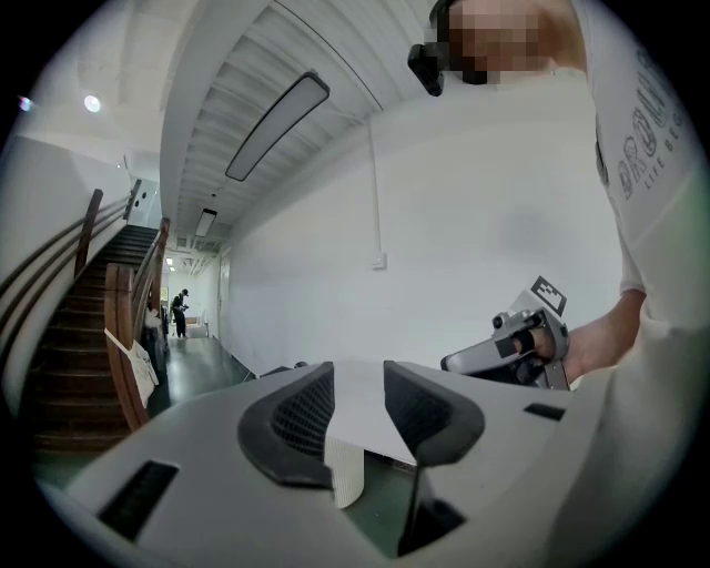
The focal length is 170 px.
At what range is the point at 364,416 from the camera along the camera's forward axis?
91.1cm

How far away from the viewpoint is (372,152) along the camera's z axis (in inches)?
40.67

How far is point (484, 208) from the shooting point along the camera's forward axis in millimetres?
645

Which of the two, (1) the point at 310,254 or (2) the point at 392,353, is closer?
(2) the point at 392,353

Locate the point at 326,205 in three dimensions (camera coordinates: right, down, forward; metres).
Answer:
(-0.227, -0.599, 1.243)

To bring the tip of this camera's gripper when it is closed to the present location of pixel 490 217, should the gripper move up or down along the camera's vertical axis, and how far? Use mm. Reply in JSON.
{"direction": "up", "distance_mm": 350}

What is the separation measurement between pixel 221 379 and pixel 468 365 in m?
2.83

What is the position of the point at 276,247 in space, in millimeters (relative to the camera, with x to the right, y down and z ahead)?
(-823, -352, 1638)

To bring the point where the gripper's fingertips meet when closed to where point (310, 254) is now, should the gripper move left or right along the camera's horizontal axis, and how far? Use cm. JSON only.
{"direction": "left", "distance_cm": 37.2}

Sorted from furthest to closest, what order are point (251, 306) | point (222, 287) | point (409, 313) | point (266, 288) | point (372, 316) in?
1. point (222, 287)
2. point (251, 306)
3. point (266, 288)
4. point (372, 316)
5. point (409, 313)

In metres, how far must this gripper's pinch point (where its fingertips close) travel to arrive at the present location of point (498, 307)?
0.79

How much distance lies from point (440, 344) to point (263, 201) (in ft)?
8.42

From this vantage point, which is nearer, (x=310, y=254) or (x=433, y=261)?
(x=433, y=261)

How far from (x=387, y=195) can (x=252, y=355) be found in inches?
93.60

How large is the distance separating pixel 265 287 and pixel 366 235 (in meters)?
1.33

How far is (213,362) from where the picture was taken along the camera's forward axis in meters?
2.26

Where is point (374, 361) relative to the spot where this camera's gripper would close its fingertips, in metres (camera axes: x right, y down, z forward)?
(0.102, 0.410, 0.804)

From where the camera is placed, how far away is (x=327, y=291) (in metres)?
1.17

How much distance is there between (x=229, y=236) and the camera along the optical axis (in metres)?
2.98

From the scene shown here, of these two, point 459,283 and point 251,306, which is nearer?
point 459,283

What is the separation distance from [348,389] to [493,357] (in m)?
1.09

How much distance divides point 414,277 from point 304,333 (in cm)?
95.4

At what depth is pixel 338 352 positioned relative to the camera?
106.9cm

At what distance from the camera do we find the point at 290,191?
5.288 ft

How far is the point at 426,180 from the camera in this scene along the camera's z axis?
81.2 cm

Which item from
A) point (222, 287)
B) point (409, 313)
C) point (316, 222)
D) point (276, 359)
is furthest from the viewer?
point (222, 287)

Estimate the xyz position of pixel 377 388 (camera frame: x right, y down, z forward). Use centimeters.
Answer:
(13.1, 63.6, 88.5)
